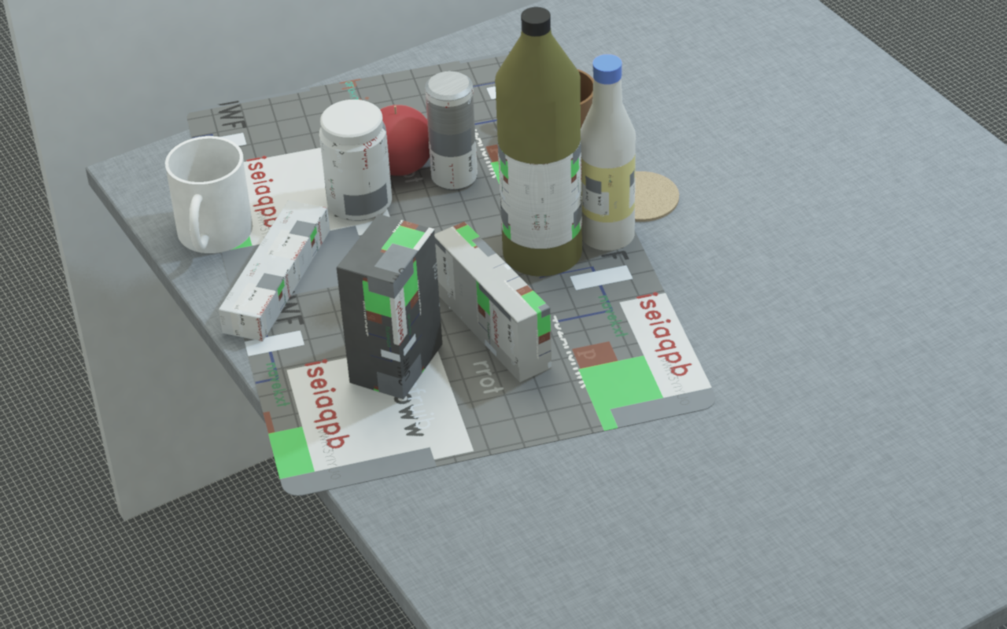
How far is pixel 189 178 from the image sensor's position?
2406 millimetres

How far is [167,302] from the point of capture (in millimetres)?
2900

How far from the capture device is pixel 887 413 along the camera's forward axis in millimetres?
2165

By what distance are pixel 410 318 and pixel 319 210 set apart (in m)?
0.274

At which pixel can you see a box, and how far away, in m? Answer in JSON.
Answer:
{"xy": [493, 302], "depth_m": 2.192}

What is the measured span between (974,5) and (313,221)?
2.012m

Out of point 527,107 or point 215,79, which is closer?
point 527,107

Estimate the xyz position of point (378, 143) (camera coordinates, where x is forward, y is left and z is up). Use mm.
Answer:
(2358, 137, 188)

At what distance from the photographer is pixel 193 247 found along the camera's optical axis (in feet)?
7.831

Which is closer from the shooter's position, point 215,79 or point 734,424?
point 734,424

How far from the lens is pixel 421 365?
2222mm

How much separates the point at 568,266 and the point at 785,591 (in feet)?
1.646

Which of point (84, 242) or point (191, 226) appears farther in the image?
point (84, 242)

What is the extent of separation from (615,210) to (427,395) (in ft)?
1.002

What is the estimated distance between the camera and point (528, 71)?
2.175 metres

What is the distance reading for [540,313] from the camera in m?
2.170

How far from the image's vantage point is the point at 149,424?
3013 mm

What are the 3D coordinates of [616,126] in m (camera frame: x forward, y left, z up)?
(2.266, -0.119, 0.198)
